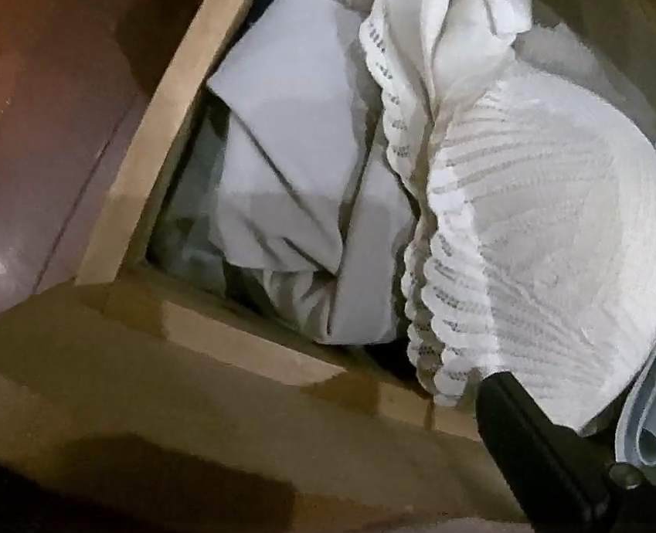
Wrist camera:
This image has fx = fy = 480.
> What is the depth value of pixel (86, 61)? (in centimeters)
About 39.8 cm.
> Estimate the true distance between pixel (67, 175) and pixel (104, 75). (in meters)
About 0.108 m.
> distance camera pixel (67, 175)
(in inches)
About 15.8 in.
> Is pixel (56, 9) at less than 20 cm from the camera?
No.
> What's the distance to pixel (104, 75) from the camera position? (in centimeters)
About 40.6 cm.
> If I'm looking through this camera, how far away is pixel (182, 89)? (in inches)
About 4.6 in.
